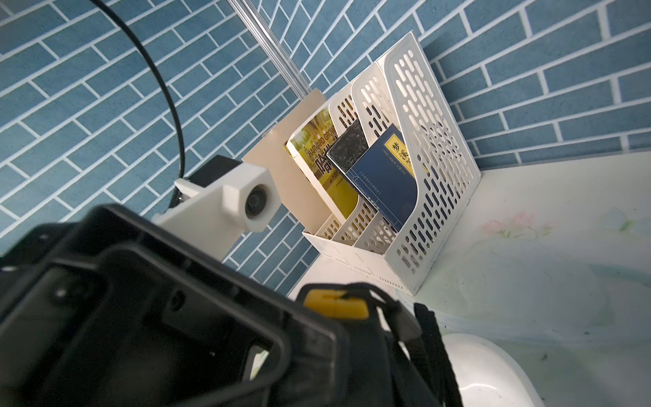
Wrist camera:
**Question:** Depth of the point at (x=363, y=186) from the viewer? Tell me briefly.
**Answer:** Approximately 36.9 centimeters.

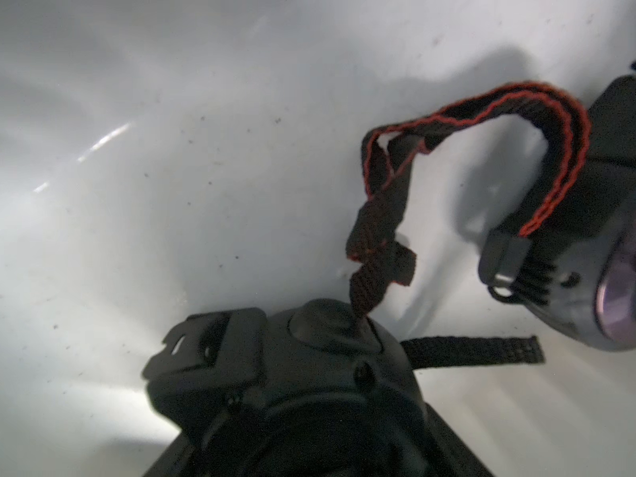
**Question:** Depth of the point at (x=151, y=144) from the viewer? Tell me briefly.
**Answer:** Approximately 6.6 centimeters.

